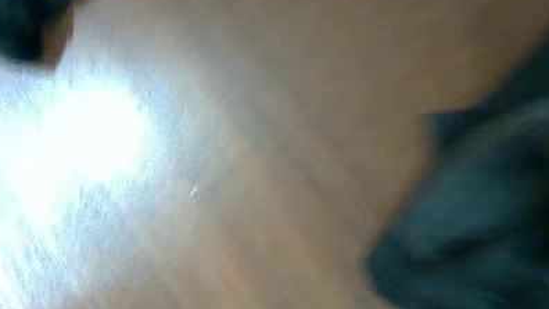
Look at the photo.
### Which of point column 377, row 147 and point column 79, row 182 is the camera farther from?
point column 79, row 182

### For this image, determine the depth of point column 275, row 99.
0.263m

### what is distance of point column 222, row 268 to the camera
0.273m

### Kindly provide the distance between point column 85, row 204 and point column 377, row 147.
0.205m

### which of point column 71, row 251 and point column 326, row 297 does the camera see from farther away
point column 71, row 251

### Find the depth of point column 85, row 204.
0.321m

